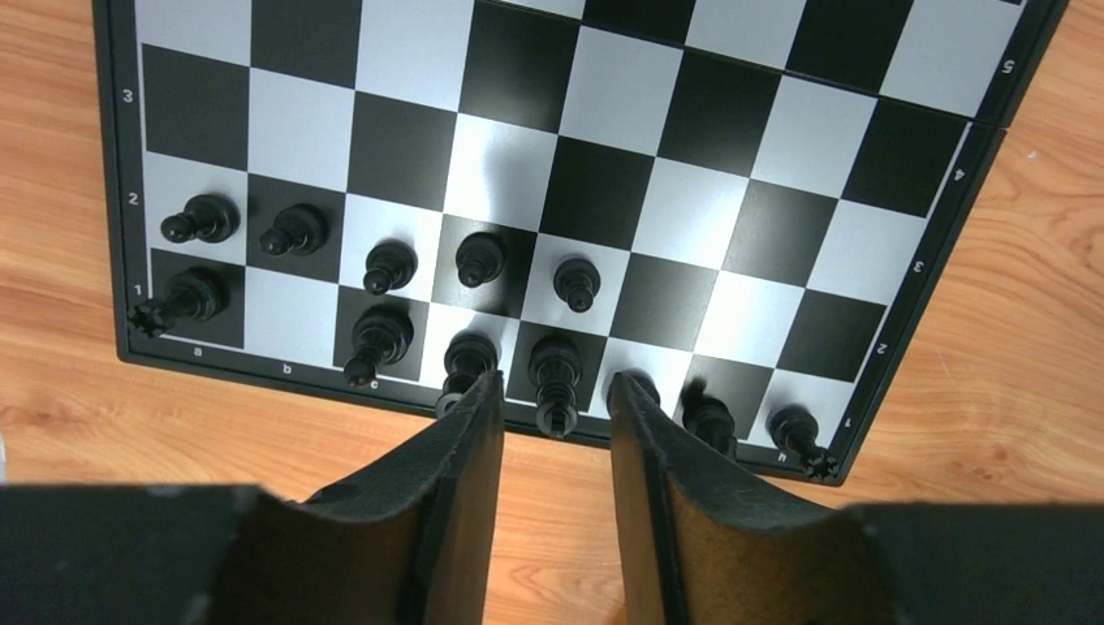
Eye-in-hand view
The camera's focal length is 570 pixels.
[request] how long is the thing, the black pawn seen at column 208, row 220
[A] 2.4 centimetres
[B] 16.8 centimetres
[C] 4.5 centimetres
[D] 8.7 centimetres
[reply] A
[request] Hey, how wide's the black pawn seen at column 208, row 220?
[reply] 1.4 centimetres
[request] depth from camera for the board
[A] 59.1 centimetres
[B] 32.4 centimetres
[C] 107.7 centimetres
[D] 17.8 centimetres
[reply] D
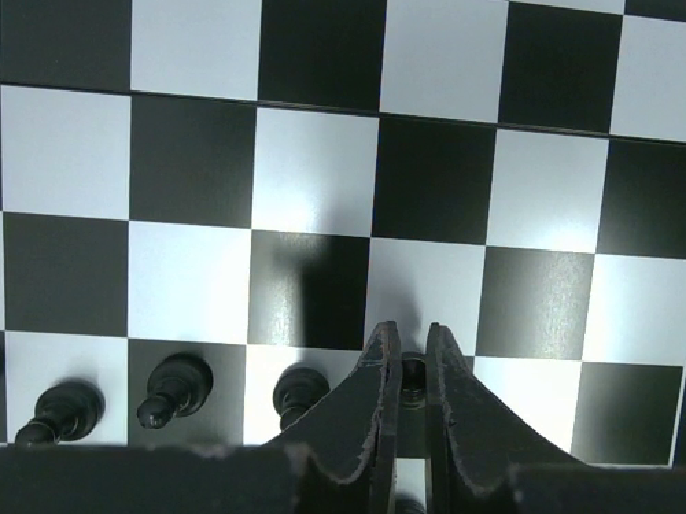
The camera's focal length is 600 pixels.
[request] depth from camera for the board
[A] 15.3 centimetres
[B] 7.7 centimetres
[reply] A
